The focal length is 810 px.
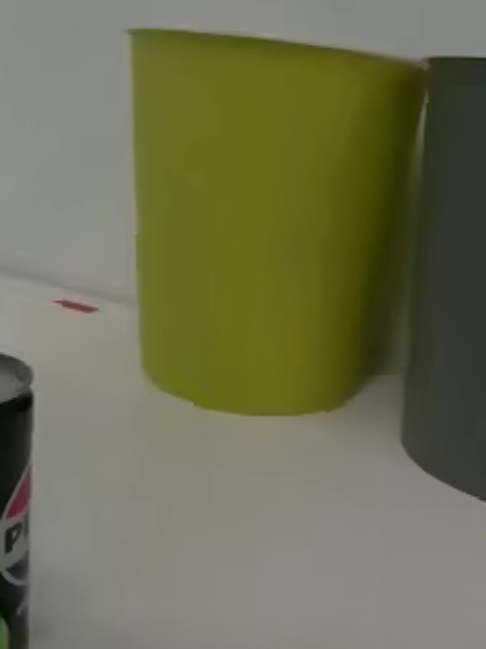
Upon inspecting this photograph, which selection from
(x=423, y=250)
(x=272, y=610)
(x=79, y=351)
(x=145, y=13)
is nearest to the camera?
(x=272, y=610)

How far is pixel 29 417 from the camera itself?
0.820ft

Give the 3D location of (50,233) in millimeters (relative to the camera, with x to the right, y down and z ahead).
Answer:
(-185, -86, 797)

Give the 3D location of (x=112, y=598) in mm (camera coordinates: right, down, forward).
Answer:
(-52, 109, 319)

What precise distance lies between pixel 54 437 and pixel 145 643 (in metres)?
0.193

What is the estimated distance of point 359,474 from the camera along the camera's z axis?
0.454 m

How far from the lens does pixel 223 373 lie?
0.523 meters

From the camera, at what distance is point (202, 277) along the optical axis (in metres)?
0.506

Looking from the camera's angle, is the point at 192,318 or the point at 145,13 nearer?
the point at 192,318

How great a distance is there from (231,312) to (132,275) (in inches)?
10.76

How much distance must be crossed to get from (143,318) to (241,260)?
102 mm

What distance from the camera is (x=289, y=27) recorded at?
2.089 feet

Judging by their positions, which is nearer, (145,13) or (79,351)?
(79,351)

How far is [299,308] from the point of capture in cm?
50.8

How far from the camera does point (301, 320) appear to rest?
1.681ft

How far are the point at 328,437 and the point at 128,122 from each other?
36.5 cm

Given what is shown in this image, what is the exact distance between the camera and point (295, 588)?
337mm

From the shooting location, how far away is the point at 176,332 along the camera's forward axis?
0.530m

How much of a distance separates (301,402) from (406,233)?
0.135 m

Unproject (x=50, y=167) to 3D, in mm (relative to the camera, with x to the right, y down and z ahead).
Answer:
(-180, -146, 779)

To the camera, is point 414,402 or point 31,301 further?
point 31,301

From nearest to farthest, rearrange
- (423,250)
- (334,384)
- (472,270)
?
(472,270) < (423,250) < (334,384)

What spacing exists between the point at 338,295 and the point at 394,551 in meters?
0.191
